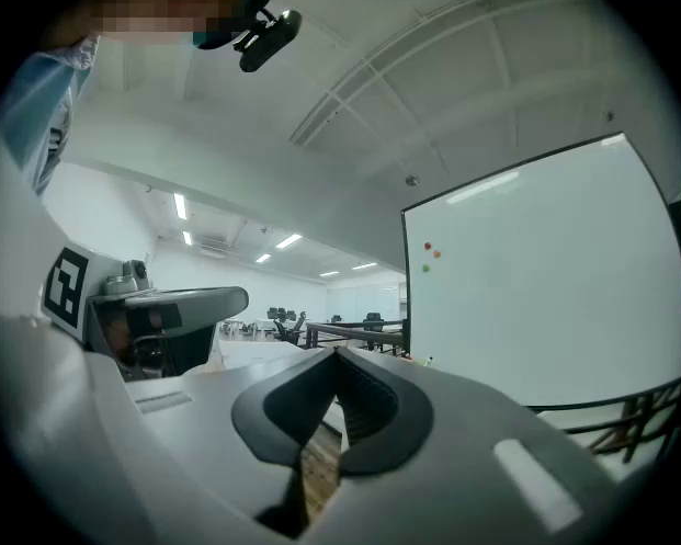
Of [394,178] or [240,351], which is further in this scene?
[394,178]

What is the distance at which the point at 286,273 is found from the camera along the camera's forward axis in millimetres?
5908

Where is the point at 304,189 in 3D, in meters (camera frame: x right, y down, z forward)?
(-0.502, -1.148, 2.111)

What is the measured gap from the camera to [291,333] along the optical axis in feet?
11.27

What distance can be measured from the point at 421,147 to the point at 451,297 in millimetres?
2598

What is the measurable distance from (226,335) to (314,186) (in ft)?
16.94

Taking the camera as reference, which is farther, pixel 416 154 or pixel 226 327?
pixel 226 327

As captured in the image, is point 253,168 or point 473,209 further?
point 253,168

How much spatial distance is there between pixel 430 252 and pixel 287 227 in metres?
1.80

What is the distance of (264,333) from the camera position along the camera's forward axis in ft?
14.46

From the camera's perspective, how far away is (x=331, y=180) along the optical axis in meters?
2.41

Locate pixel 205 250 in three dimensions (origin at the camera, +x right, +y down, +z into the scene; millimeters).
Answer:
(-4481, -701, 4619)

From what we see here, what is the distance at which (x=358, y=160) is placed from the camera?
2431mm

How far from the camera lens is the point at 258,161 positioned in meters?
1.69

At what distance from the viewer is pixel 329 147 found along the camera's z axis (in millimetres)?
2200

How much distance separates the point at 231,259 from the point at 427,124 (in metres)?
6.24

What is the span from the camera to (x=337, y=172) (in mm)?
2472

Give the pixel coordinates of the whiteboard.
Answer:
(542, 284)
